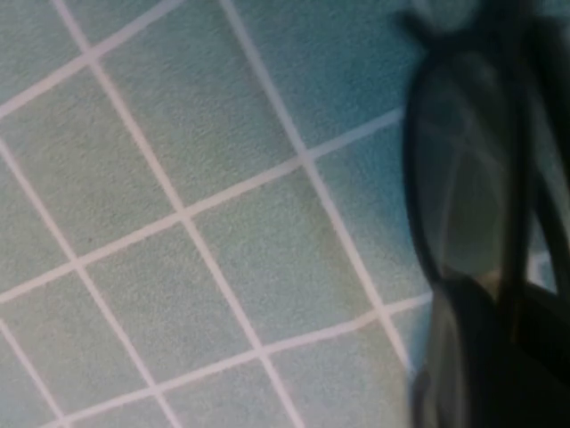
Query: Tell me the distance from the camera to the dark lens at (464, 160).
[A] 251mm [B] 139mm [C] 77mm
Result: B
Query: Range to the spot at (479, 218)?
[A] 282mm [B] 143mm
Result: B
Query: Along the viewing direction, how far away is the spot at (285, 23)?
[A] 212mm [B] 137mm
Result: B
